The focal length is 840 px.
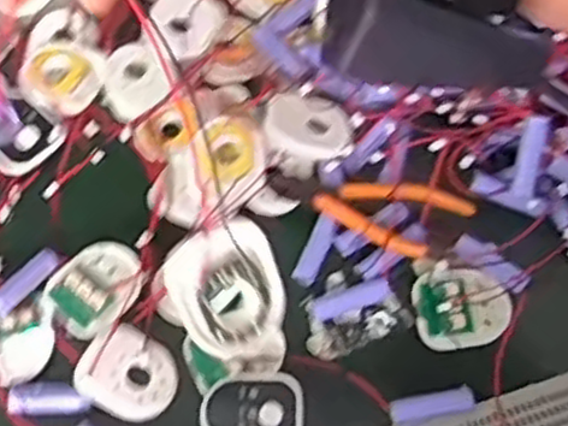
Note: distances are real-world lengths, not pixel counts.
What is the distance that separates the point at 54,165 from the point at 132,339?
0.138 metres

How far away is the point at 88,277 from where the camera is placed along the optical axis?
51.2 centimetres

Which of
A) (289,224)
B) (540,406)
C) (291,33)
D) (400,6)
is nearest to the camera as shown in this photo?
(400,6)

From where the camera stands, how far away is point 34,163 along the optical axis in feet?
1.818

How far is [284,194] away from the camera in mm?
549

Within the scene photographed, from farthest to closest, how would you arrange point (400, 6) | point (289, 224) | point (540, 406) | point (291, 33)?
point (291, 33) > point (289, 224) > point (540, 406) > point (400, 6)

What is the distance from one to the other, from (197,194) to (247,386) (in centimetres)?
13.4

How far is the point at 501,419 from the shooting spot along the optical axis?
0.490 meters

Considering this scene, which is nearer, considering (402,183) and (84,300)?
(84,300)

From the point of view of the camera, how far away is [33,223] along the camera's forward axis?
21.35 inches

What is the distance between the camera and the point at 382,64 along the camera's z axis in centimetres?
27.7

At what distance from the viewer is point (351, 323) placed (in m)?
0.526

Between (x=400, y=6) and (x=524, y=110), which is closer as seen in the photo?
(x=400, y=6)

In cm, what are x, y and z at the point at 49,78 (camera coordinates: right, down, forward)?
(-16.0, -9.1, 57.2)

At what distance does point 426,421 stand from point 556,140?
19.0 centimetres

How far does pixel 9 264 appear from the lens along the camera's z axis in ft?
1.747

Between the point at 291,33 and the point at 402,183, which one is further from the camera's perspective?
the point at 291,33

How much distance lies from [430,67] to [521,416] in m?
0.283

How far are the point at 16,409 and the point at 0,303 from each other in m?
0.066

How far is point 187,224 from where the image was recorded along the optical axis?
544 millimetres

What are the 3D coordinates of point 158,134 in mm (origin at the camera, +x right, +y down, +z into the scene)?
(-86, -53, 576)

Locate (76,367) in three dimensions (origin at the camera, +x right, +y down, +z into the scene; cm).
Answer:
(-12.3, 9.1, 48.3)

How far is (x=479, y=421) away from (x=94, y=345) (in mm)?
231
